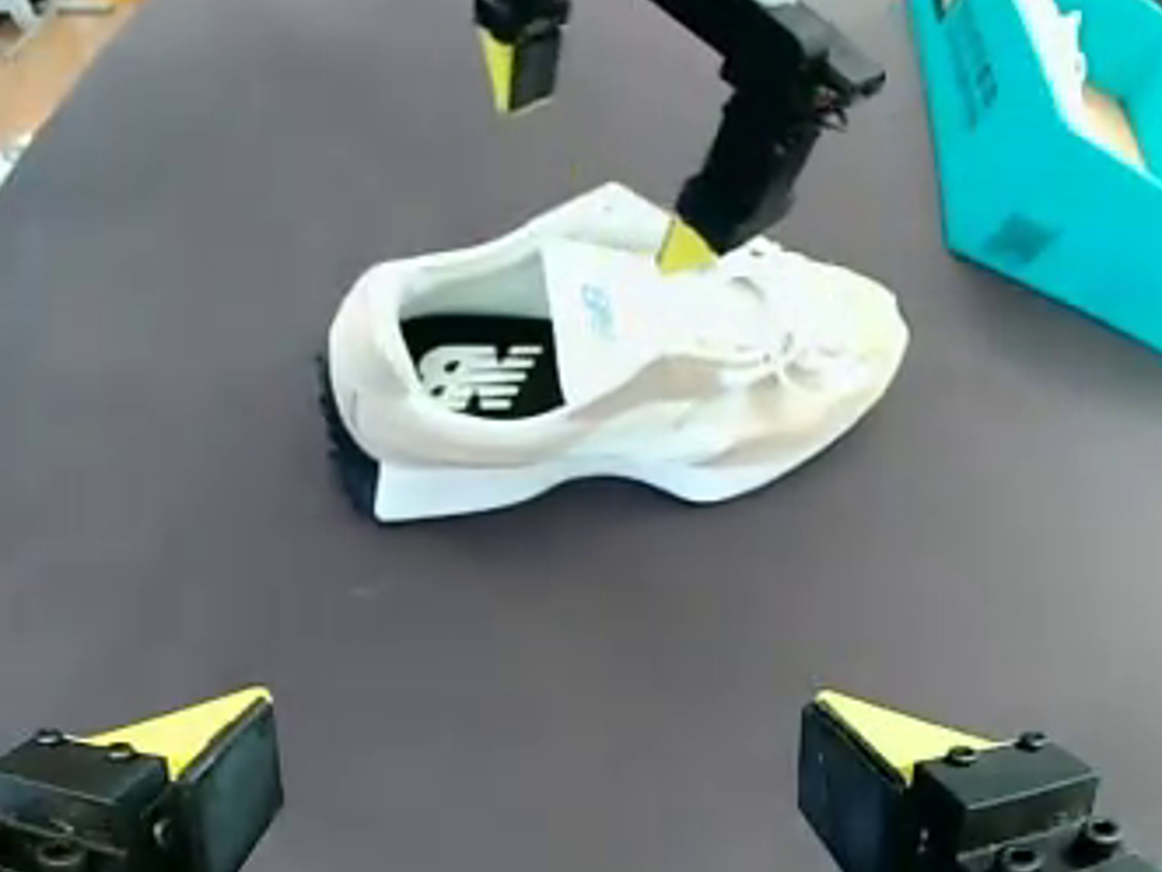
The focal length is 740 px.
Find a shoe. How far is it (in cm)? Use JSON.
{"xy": [617, 358], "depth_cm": 28.7}
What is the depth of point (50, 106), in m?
1.343
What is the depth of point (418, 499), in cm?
32.1
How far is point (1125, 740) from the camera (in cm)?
33.2
